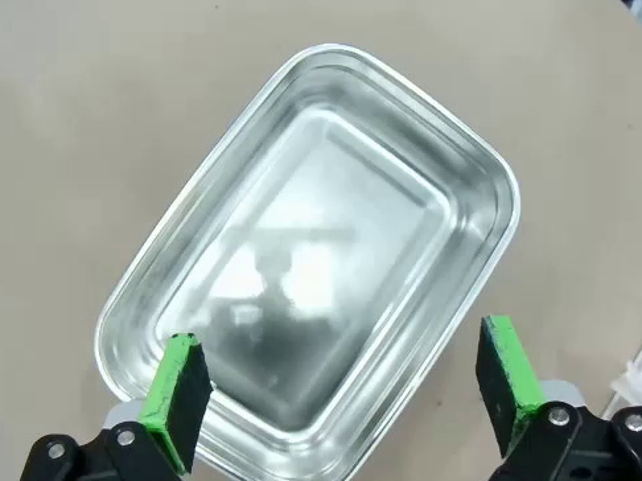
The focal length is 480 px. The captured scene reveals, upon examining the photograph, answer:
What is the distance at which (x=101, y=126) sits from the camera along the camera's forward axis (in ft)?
0.813

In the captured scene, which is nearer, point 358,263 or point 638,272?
point 358,263

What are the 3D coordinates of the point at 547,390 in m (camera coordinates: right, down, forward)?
(0.052, 0.035, 0.099)

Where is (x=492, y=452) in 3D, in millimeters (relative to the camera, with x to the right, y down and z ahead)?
(101, 129, 257)

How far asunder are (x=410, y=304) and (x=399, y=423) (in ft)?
0.221

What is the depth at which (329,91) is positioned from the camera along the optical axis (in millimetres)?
253

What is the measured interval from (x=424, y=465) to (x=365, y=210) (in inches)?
5.92

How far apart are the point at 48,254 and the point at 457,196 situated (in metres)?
0.233

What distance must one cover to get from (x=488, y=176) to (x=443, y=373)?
4.41 inches

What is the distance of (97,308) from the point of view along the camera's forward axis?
23.9 cm

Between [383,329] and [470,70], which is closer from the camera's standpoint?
[383,329]

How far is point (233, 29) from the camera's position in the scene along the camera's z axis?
26.3 cm

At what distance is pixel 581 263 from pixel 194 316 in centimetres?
23.7

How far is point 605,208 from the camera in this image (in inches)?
11.17

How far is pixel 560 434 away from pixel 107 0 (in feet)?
1.031

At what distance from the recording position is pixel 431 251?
0.863 ft

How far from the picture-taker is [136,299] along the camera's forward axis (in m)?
0.236

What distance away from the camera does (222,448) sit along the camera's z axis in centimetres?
23.4

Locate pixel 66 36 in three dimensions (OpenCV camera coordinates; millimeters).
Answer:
(-159, -124, 249)

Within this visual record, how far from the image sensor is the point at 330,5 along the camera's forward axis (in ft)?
0.893
